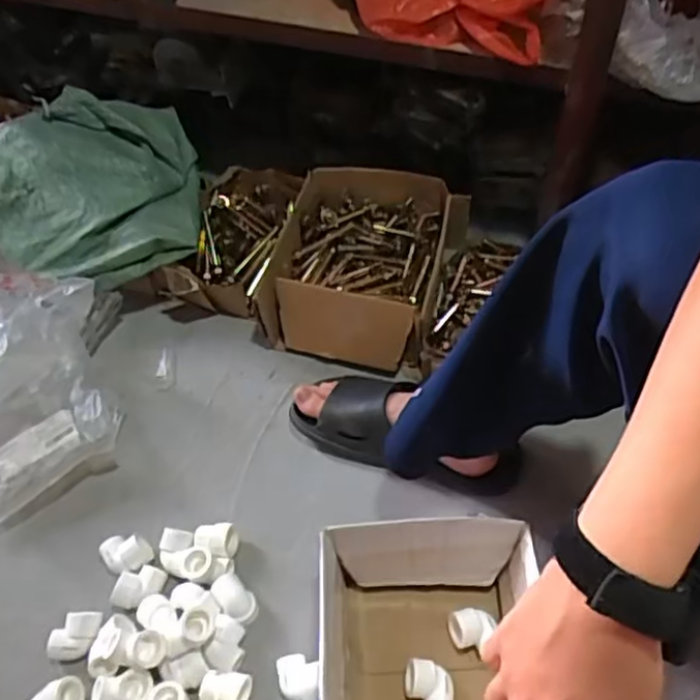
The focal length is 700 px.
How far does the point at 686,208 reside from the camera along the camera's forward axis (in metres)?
0.396

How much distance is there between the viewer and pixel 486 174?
102.5 centimetres

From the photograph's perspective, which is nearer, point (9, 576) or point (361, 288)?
point (9, 576)

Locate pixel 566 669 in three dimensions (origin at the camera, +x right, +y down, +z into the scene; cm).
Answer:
(10.5, 15.4, 33.4)

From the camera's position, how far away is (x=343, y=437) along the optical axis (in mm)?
830

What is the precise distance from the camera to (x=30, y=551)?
795mm

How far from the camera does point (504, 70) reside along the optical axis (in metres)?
0.798

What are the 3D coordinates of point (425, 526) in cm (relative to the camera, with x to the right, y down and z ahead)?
(7.4, 17.2, 68.0)

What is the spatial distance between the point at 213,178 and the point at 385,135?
0.279 meters

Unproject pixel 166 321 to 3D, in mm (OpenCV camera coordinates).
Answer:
(-256, -40, 992)

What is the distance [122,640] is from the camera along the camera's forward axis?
2.277ft

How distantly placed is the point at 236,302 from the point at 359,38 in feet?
1.256

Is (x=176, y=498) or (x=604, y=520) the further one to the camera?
(x=176, y=498)

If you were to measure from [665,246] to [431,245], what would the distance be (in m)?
0.640

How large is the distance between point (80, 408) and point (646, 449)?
70.2 centimetres

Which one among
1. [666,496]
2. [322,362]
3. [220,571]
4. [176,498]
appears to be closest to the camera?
[666,496]

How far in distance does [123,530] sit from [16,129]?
0.547m

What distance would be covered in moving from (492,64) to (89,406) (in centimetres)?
61.9

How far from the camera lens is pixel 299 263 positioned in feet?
3.218

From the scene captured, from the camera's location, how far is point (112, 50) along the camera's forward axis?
107.3cm

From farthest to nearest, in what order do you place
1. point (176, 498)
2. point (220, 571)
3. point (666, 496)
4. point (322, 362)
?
point (322, 362) > point (176, 498) > point (220, 571) > point (666, 496)

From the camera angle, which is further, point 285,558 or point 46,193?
point 46,193

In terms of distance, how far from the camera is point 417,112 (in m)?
1.009
